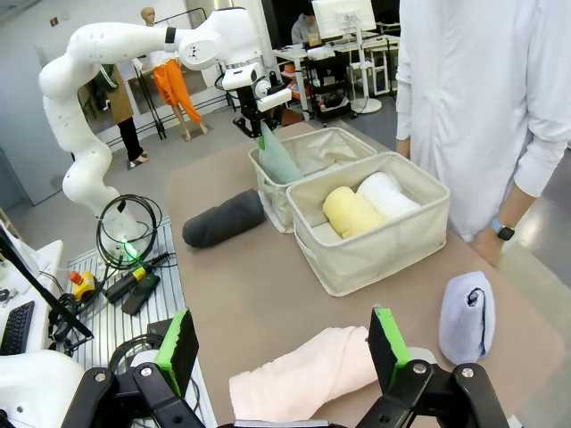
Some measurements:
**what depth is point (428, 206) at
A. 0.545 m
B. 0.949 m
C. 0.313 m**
A. 0.545 m

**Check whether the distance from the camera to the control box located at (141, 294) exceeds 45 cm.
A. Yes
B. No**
A. Yes

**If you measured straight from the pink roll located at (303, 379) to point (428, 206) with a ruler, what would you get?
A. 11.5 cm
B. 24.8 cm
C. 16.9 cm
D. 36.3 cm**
D. 36.3 cm

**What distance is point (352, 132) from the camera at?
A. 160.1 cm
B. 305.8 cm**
B. 305.8 cm

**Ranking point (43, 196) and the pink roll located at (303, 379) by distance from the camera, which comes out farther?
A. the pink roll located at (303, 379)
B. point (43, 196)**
B. point (43, 196)

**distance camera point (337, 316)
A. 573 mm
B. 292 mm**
A. 573 mm

